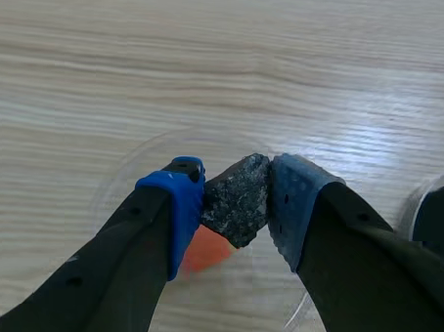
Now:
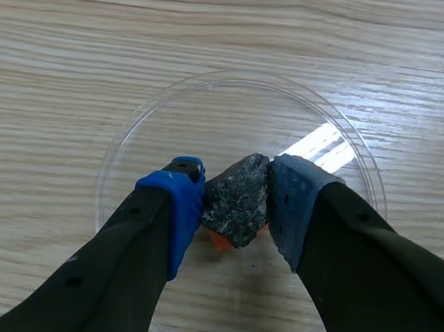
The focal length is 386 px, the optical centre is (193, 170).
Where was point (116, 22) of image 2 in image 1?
[104, 87]
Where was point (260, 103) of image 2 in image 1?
[222, 154]
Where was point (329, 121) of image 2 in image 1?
hidden
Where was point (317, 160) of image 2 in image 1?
hidden
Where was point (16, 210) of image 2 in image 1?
[19, 246]
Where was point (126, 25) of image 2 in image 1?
[112, 90]
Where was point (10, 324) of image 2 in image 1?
on the gripper
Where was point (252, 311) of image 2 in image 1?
[217, 327]
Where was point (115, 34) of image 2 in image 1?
[103, 97]
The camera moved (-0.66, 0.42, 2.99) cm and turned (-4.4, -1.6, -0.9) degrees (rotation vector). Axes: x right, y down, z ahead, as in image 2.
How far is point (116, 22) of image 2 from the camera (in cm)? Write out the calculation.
Same point in image 1: (104, 87)
Lens distortion: small
Without the rotation = (104, 87) rotated by (4.4, 1.6, 0.9) degrees = (115, 55)
Parallax in y = 55 - 22 = 33 px
Pixels from centre = 55 - 170 = -115 px
Depth = (focal length * move down - pixels from centre * move ahead) / parallax = (386 * 0.42 - (-115) * 2.99) / 33 = (162.12 - (-343.85)) / 33 = 505.97 / 33 = 15.3 cm
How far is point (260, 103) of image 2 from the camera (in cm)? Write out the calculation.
Same point in image 1: (222, 154)
Lens distortion: small
Without the rotation = (222, 154) rotated by (4.4, 1.6, 0.9) degrees = (234, 125)
Parallax in x = 234 - 260 = -26 px
Pixels from centre = 234 - 193 = 41 px
Depth = (focal length * move right - pixels from centre * move ahead) / parallax = (386 * (-0.66) - 41 * 2.99) / (-26) = (-254.76 - 122.59) / (-26) = -377.35 / (-26) = 14.5 cm
